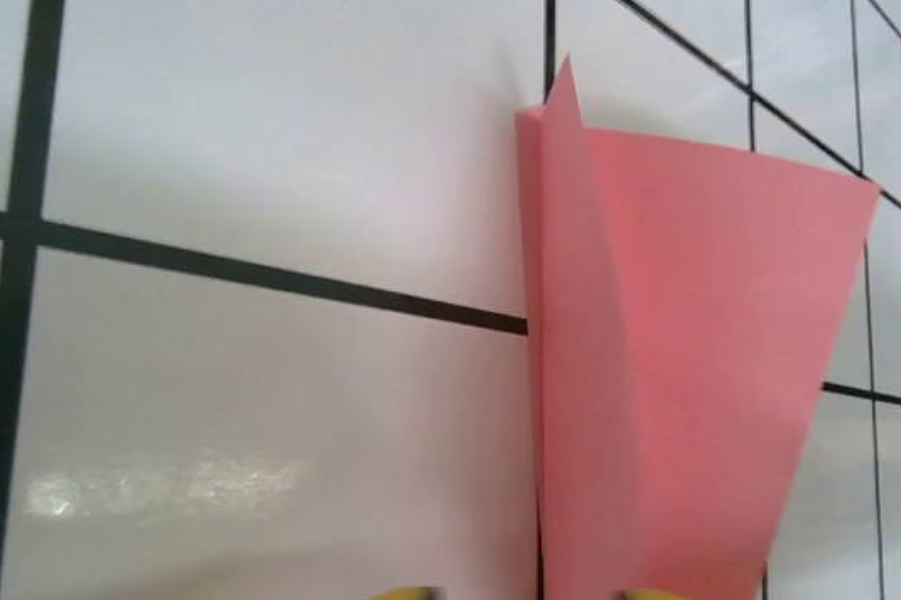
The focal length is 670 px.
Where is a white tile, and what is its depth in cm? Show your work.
Location: (312, 120)
Opposite edges: (56, 101), (513, 141)
Size in pixels = √((513 - 56)² + (141 - 101)²) = 459 px
Actual size ≈ 8.8 cm
Distance from the camera = focal length × actual size / size in pixels = 670 × 8.8 / 459 = 12.8 cm
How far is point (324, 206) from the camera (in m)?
0.120
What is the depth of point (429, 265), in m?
0.135
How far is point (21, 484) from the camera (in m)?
0.088
